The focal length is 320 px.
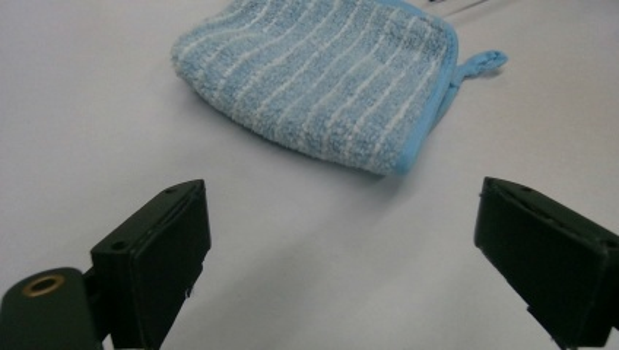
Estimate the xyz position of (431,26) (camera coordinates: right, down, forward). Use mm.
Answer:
(80, -98, 207)

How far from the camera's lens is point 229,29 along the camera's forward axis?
195mm

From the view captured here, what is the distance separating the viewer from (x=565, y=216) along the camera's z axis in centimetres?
7.0

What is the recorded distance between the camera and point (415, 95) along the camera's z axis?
179 millimetres

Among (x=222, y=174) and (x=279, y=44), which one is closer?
(x=222, y=174)

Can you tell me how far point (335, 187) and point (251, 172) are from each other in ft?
0.152

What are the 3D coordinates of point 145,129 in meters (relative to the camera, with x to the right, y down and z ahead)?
(-0.097, -0.027, 0.185)

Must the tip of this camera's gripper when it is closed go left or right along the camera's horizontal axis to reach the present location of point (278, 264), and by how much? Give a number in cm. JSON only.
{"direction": "left", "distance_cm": 2.4}

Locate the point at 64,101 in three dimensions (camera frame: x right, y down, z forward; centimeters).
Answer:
(-15.0, -4.5, 19.2)

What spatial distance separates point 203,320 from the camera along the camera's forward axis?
13.1 centimetres

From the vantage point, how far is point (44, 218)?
0.492ft

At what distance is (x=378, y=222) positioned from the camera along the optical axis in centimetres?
16.4

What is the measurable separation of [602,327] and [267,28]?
210 millimetres

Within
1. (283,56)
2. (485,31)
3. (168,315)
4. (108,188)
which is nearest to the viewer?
(168,315)

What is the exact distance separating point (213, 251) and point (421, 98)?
137 millimetres

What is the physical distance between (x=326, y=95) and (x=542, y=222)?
0.127 m

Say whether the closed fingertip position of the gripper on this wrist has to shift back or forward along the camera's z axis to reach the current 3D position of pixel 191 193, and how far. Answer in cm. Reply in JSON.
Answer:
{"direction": "back", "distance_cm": 2.7}

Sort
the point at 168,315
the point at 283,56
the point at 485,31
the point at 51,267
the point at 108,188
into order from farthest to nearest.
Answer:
the point at 485,31 > the point at 283,56 > the point at 108,188 > the point at 51,267 > the point at 168,315

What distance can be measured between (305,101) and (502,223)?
0.119 meters

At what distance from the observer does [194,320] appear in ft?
0.430

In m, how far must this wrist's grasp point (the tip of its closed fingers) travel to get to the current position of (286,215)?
0.055

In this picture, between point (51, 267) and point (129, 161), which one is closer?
point (51, 267)

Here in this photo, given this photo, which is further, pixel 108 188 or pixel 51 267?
pixel 108 188

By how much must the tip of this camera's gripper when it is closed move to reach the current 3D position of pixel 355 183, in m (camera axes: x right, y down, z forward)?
(0.016, -0.003, 0.063)

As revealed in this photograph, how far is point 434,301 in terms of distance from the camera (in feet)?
0.472

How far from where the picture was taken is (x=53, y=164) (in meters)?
0.167

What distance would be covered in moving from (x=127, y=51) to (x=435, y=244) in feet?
0.777
